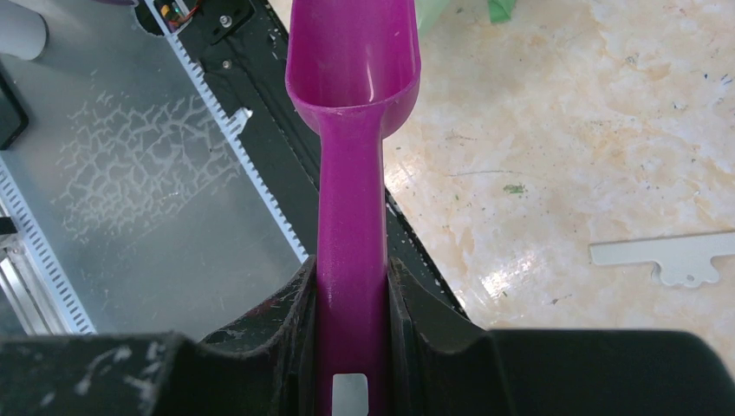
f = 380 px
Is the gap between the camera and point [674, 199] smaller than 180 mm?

No.

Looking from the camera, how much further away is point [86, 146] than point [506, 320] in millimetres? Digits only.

123

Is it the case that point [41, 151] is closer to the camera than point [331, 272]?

No.

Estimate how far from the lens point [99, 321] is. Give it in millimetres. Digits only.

536

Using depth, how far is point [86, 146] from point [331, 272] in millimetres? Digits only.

568

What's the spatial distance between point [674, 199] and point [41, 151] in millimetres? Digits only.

797

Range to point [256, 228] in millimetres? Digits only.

462

